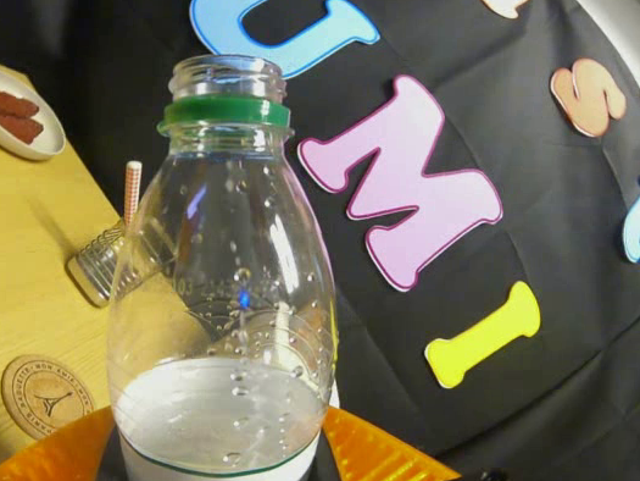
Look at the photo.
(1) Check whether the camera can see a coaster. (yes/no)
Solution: yes
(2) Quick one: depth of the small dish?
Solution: The depth is 48.1 centimeters.
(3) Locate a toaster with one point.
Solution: I don't see any toaster in this image.
